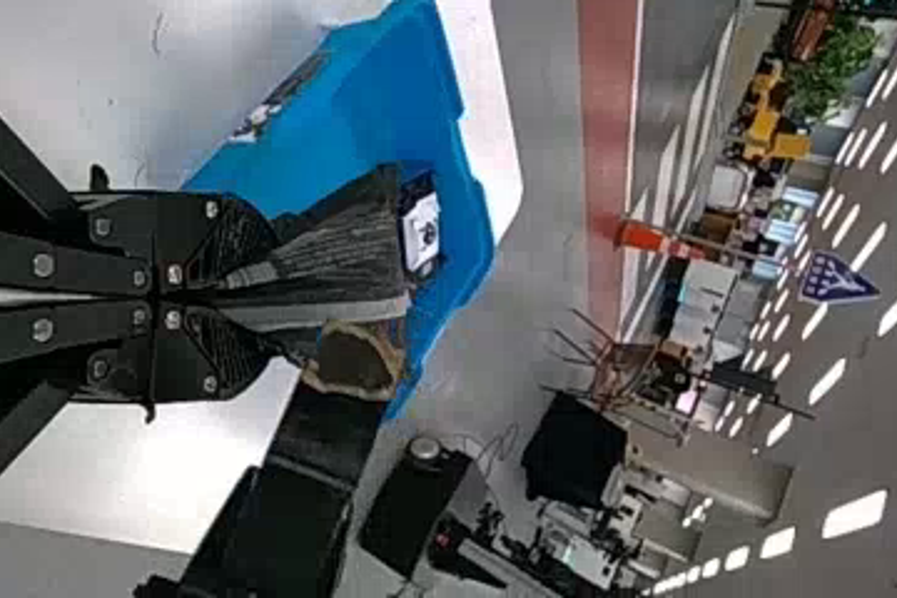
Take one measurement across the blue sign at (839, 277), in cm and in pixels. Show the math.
Real size: about 32.2 cm
Edges: (839, 260), (839, 302)
Size in pixels = 302 - 260 = 42 px
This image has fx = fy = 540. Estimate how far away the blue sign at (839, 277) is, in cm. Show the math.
Distance = focal length * real size / size in pixels = 540 * 32.2 / 42 = 414.0 cm
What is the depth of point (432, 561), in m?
2.421
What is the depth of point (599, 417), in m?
4.717
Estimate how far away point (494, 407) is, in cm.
369.8
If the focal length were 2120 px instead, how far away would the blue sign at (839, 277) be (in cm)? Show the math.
Distance = focal length * real size / size in pixels = 2120 * 32.2 / 42 = 1625.3 cm
